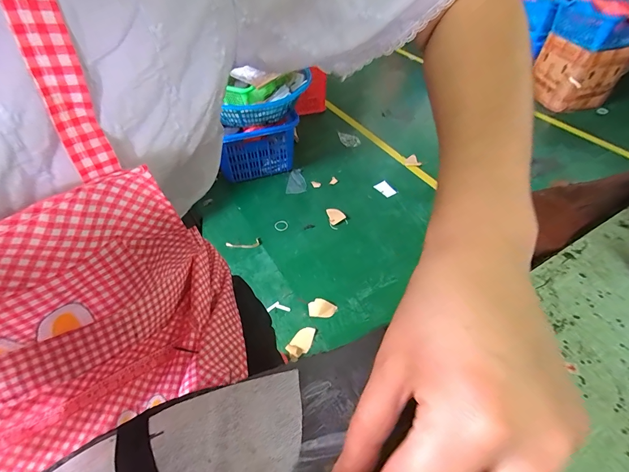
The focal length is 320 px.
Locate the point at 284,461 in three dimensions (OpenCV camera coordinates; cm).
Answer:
(-1.4, 10.7, 15.2)

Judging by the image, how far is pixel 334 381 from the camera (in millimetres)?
176

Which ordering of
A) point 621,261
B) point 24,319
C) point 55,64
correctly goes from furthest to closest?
point 621,261
point 24,319
point 55,64

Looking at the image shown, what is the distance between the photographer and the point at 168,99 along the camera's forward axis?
177mm

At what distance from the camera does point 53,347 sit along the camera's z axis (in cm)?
23.2

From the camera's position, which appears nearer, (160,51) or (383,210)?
(160,51)

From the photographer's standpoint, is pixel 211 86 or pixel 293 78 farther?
pixel 293 78

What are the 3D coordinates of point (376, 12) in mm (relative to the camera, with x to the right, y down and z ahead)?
(40, -144, 207)

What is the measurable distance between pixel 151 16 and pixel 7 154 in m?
0.087

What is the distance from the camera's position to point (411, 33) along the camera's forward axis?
0.772ft

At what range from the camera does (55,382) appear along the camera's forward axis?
23.2 cm

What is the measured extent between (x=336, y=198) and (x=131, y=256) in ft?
4.439

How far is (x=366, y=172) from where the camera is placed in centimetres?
168.7

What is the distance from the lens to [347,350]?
0.183 m

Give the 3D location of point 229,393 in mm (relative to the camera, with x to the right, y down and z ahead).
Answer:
(-44, 82, 167)

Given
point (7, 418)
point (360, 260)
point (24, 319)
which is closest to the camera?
point (24, 319)

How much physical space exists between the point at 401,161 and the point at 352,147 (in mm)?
290

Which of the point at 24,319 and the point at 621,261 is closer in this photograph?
the point at 24,319

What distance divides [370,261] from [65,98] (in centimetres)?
117.7

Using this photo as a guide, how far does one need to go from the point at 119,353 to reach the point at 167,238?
0.112 m

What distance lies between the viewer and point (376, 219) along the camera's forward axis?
1428 millimetres

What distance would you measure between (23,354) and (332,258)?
1.083m

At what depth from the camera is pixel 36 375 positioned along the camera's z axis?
0.226 metres
